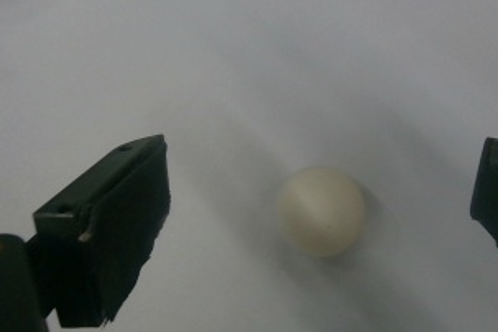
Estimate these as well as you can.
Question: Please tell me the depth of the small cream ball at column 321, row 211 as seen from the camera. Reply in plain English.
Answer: From the viewpoint of this photo, the small cream ball at column 321, row 211 is 0.145m away.

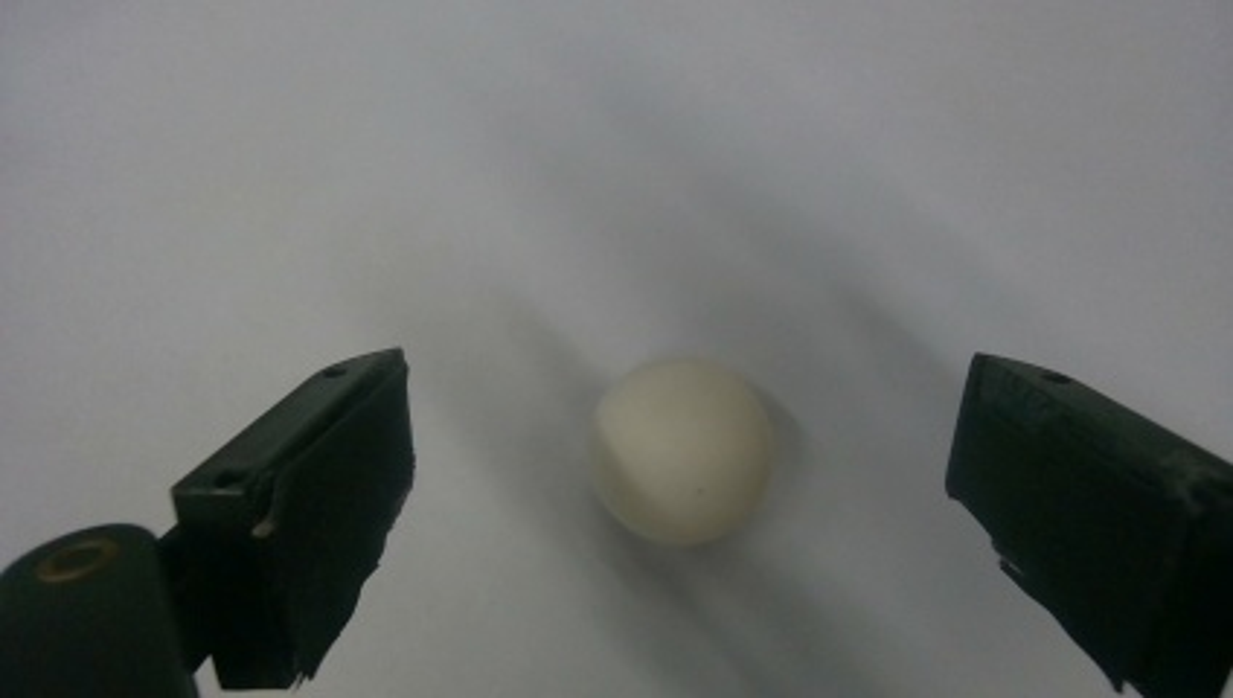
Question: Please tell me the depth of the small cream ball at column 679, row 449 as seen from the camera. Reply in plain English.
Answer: From the viewpoint of this photo, the small cream ball at column 679, row 449 is 0.121m away.

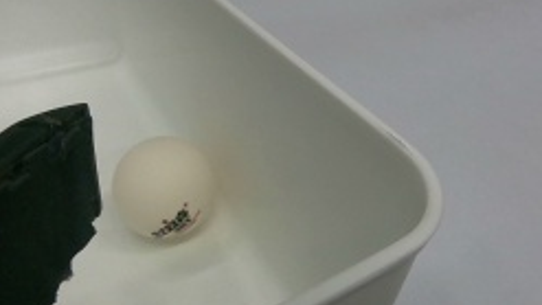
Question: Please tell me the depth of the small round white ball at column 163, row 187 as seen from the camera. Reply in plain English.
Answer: From the viewpoint of this photo, the small round white ball at column 163, row 187 is 0.178m away.

